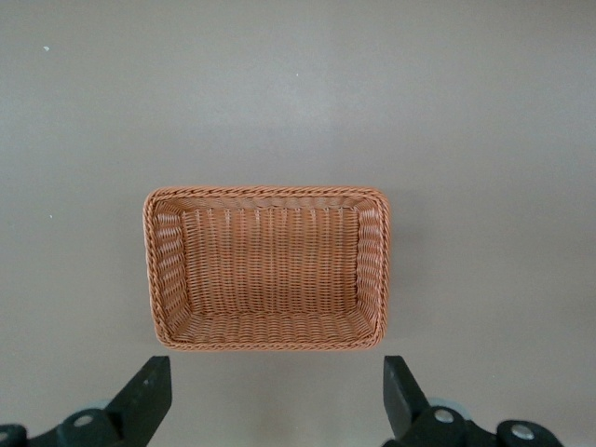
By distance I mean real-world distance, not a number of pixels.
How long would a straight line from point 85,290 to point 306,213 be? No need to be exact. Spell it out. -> thirty-eight centimetres
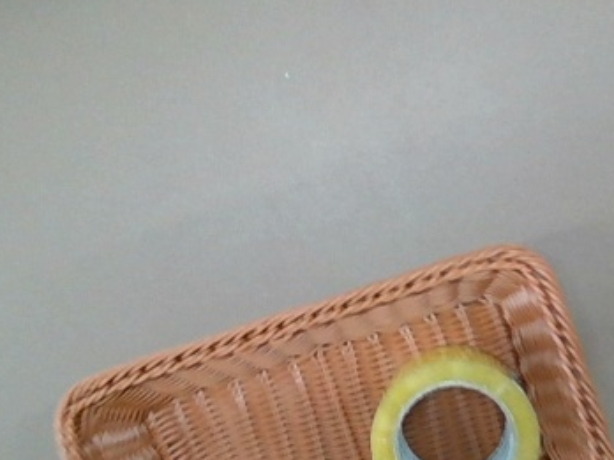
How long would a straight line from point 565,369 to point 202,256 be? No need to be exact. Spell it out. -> twenty-seven centimetres
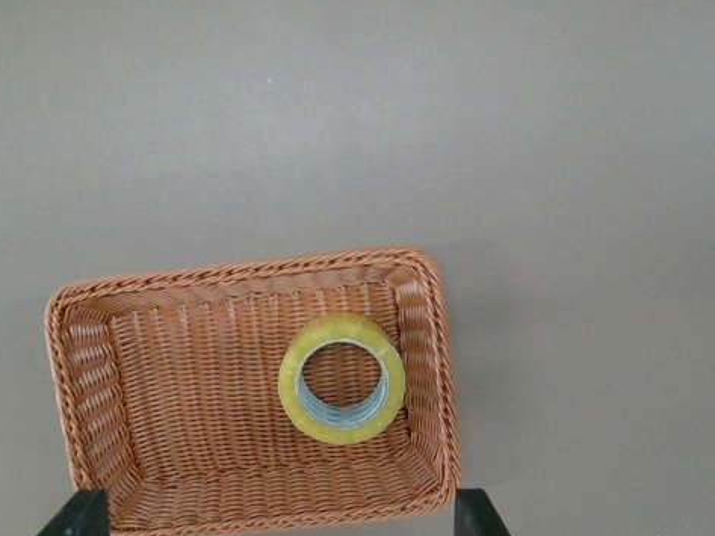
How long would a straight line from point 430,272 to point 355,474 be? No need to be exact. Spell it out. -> twenty-one centimetres
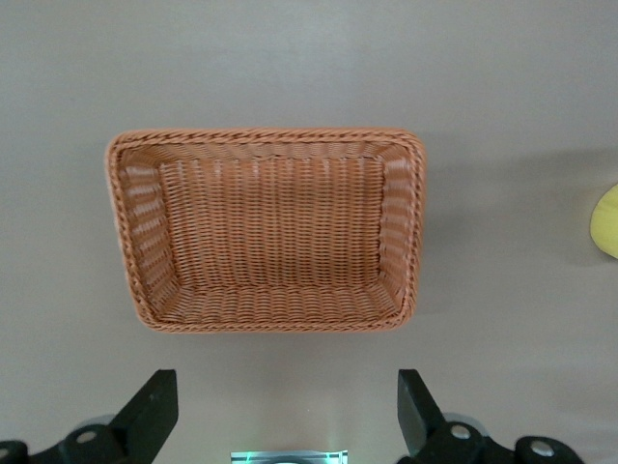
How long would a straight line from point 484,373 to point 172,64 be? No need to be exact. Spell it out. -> fifty-nine centimetres
